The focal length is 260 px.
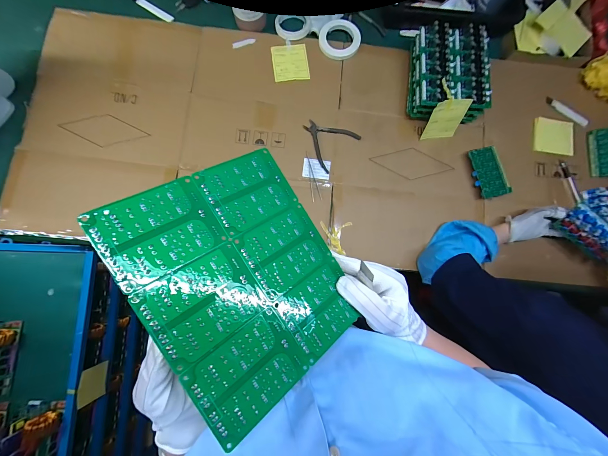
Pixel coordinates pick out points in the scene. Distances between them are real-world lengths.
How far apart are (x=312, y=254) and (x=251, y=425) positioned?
15.5cm

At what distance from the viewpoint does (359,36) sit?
689 mm

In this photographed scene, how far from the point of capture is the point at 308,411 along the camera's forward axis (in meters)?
0.231

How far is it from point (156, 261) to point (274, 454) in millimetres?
189

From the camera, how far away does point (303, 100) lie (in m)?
0.681

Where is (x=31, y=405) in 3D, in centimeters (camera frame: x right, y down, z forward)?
(-70.3, 45.7, 66.3)

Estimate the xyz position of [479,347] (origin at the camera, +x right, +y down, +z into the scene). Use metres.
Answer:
(0.335, 0.230, 0.493)

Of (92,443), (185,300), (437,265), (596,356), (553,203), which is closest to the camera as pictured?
(185,300)

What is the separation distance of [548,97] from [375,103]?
486mm

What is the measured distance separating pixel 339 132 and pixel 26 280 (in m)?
0.948

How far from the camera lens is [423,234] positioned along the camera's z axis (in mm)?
646

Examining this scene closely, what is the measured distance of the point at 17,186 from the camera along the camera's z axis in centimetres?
61.7

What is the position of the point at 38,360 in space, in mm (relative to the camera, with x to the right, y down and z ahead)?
(-739, 369, 715)

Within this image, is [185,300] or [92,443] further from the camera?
[92,443]

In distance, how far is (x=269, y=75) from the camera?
686 mm

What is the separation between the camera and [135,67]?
26.56 inches

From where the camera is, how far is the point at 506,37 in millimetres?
703

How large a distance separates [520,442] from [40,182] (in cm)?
94.8

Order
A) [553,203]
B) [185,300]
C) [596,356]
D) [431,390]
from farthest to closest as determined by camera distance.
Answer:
[553,203] > [596,356] > [431,390] > [185,300]

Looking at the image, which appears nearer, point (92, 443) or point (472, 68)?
point (472, 68)

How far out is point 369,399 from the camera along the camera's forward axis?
0.238 m

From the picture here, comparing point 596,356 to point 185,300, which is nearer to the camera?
point 185,300

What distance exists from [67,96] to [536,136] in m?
1.214
